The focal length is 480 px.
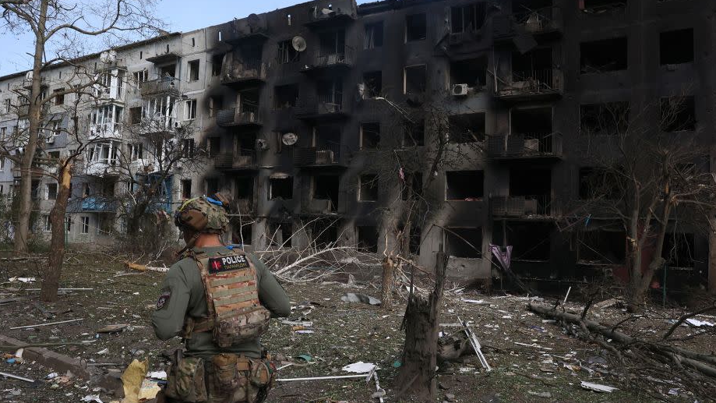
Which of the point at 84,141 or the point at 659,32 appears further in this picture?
the point at 84,141

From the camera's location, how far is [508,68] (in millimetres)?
22945

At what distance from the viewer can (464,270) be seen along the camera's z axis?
74.1 ft

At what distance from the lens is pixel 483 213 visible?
22626 mm

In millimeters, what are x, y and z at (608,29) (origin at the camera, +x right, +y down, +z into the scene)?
(10765, -7391, 20809)

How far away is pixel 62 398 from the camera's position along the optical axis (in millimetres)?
5130

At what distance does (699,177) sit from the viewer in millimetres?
15281

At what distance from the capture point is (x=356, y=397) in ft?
17.4

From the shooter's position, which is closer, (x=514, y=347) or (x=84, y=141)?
(x=514, y=347)

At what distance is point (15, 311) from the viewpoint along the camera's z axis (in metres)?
8.79

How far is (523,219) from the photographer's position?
21.3 m

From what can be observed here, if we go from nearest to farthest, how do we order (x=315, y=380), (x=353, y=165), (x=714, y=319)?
(x=315, y=380) < (x=714, y=319) < (x=353, y=165)

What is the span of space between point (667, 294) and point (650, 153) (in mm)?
5508

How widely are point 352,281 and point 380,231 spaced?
7.64 metres

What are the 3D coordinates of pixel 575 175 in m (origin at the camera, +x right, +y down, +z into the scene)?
(9.39, -1.11, 20.97)

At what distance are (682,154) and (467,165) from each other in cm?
909

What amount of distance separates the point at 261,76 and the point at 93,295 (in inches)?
872

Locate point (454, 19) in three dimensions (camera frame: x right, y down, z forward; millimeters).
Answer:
(4997, -9395, 25068)

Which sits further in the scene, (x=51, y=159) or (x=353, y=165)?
(x=353, y=165)

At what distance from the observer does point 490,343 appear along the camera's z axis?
782 centimetres

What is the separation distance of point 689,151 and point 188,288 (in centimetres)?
1915

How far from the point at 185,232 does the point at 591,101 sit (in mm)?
21267

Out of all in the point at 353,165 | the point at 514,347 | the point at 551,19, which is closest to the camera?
the point at 514,347
